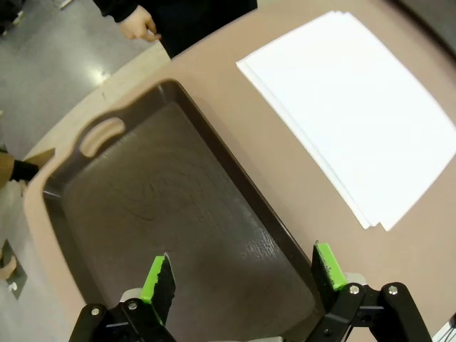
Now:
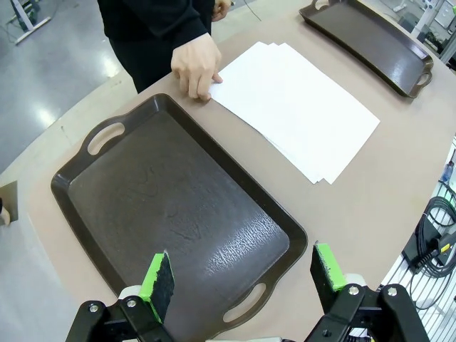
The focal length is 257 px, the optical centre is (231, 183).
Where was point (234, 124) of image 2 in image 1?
[267, 127]
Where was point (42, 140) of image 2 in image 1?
[82, 106]
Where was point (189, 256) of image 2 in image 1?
[185, 303]
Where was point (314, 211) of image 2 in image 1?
[360, 267]
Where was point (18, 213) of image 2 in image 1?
hidden
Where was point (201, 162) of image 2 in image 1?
[214, 182]
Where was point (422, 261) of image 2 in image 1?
out of view
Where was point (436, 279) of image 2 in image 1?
out of view
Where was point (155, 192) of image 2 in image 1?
[153, 215]
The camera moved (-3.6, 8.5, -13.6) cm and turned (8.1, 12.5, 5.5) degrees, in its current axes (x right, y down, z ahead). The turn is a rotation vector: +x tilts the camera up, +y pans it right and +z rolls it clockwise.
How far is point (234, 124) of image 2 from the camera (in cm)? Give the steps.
Same point in image 1: (267, 127)
Lens distortion: small
Corrected for the turn = (267, 127) rotated by (-8.1, -12.5, -5.5) degrees = (207, 164)
Shift in y = 164 − 124 = 40 px
Pixels from centre = 164 − 183 = -19 px
Depth = (focal length × move down − pixels from centre × move ahead) / shift = (257 × 8.5 − (-19) × (-13.6)) / 40 = (2184.5 − 258.4) / 40 = 1926.1 / 40 = 48.2 cm
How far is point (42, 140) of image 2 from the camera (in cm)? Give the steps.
Same point in image 1: (82, 106)
Lens distortion: too large to triangulate
Depth ≈ 134.3 cm
